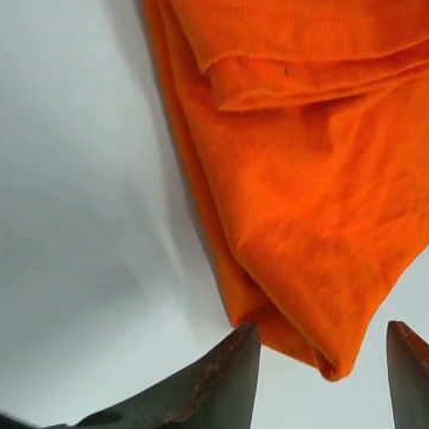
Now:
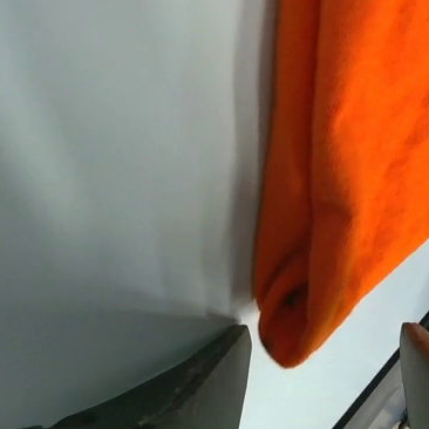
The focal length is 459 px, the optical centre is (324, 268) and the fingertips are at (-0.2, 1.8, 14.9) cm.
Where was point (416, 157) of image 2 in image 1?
[349, 235]
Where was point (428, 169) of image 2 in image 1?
[364, 239]
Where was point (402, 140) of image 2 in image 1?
[333, 227]
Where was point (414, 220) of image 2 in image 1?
[372, 276]
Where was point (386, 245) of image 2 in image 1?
[361, 300]
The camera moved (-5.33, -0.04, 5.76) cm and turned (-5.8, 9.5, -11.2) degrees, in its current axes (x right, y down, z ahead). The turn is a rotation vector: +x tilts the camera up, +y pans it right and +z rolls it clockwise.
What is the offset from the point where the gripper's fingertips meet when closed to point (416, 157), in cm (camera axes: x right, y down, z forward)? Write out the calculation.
In image 1: (349, 235)
Lens distortion: small
With the camera's turn undone = (349, 235) rotated by (5.8, -9.5, 11.2) degrees = (284, 186)
Shift in x = 284 − 416 = -132 px
Pixels from centre = 284 − 324 = -40 px
Depth = (focal length × move right − pixels from centre × move ahead) ÷ shift = (459 × (-5.33) − (-40) × 5.76) ÷ (-132) = (-2446.47 − (-230.4)) ÷ (-132) = -2216.07 ÷ (-132) = 16.8 cm
Right of the camera = (x − centre x) × depth ÷ focal length = (416 − 324) × 16.8 ÷ 459 = 3.4 cm
Down from the camera = (y − centre y) × depth ÷ focal length = (157 − 268) × 16.8 ÷ 459 = -4.1 cm
From the fingertips = (right, down, depth) − fingertips = (3.4, -4.1, 16.8) − (-0.2, 1.8, 14.9) = (3.6, -5.9, 1.9) cm
Between the fingers? no
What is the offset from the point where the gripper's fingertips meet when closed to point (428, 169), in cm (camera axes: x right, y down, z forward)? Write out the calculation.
In image 1: (364, 239)
Lens distortion: small
With the camera's turn undone = (364, 239) rotated by (5.8, -9.5, 11.2) degrees = (298, 193)
Shift in x = 298 − 428 = -130 px
Pixels from centre = 298 − 324 = -26 px
Depth = (focal length × move right − pixels from centre × move ahead) ÷ shift = (459 × (-5.33) − (-26) × 5.76) ÷ (-130) = (-2446.47 − (-149.76)) ÷ (-130) = -2296.71 ÷ (-130) = 17.7 cm
Right of the camera = (x − centre x) × depth ÷ focal length = (428 − 324) × 17.7 ÷ 459 = 4.0 cm
Down from the camera = (y − centre y) × depth ÷ focal length = (169 − 268) × 17.7 ÷ 459 = -3.8 cm
From the fingertips = (right, down, depth) − fingertips = (4.0, -3.8, 17.7) − (-0.2, 1.8, 14.9) = (4.2, -5.6, 2.8) cm
Between the fingers? no
